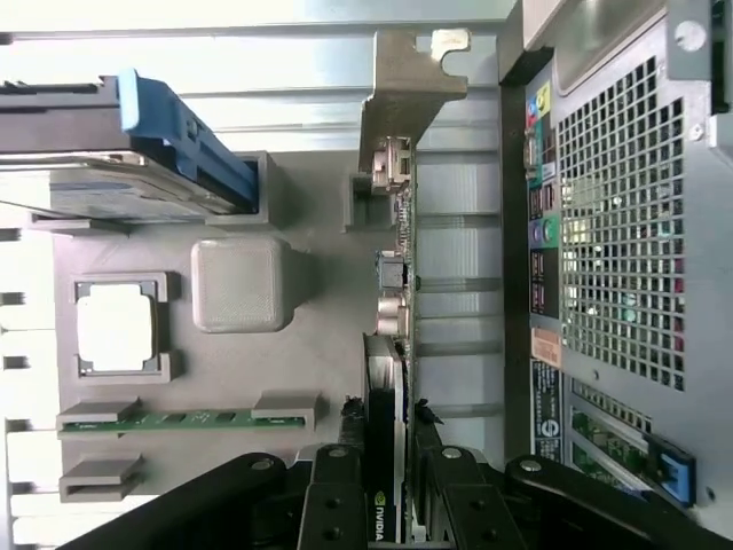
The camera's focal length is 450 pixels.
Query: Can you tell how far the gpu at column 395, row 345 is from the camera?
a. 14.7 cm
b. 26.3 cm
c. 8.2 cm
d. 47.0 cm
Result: a
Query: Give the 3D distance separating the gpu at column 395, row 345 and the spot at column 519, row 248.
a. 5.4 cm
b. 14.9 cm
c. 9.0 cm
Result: b
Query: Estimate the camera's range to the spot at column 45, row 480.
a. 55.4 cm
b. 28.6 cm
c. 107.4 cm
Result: b
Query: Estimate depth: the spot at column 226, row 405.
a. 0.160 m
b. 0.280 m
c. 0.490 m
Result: b
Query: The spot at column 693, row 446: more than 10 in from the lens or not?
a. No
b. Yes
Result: a
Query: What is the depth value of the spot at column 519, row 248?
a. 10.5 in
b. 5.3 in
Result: a
